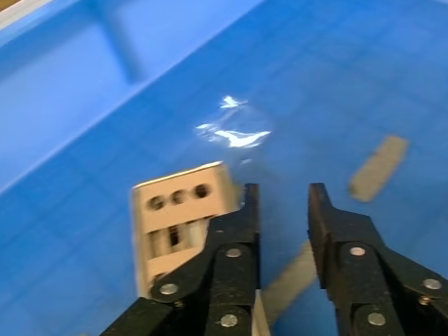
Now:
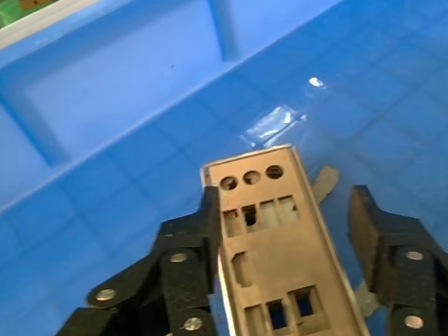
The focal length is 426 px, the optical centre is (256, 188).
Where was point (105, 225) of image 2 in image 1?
[16, 263]
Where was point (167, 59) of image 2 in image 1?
[68, 89]
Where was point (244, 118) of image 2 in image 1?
[154, 142]
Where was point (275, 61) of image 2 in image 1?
[184, 79]
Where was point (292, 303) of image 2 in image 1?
hidden
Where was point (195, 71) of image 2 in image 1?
[102, 98]
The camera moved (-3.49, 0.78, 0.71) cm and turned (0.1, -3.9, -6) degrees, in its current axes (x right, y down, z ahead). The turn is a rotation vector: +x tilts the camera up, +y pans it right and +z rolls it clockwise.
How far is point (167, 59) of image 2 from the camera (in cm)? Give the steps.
Same point in image 1: (68, 89)
Lens distortion: small
With the camera's turn undone = (68, 89) rotated by (-0.1, 3.9, 6) degrees = (113, 75)
Disparity in x = 113 - 167 = -54 px
Pixels from centre = 113 - 256 = -143 px
Depth = (focal length × move right - pixels from centre × move ahead) / disparity = (426 × (-3.49) - (-143) × 0.71) / (-54) = (-1486.74 - (-101.53)) / (-54) = -1385.21 / (-54) = 25.7 cm
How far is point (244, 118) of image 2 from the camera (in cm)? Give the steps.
Same point in image 1: (154, 142)
Lens distortion: small
With the camera's turn undone = (154, 142) rotated by (-0.1, 3.9, 6) degrees = (189, 135)
Disparity in x = 189 - 244 = -55 px
Pixels from centre = 189 - 256 = -67 px
Depth = (focal length × move right - pixels from centre × move ahead) / disparity = (426 × (-3.49) - (-67) × 0.71) / (-55) = (-1486.74 - (-47.57)) / (-55) = -1439.17 / (-55) = 26.2 cm
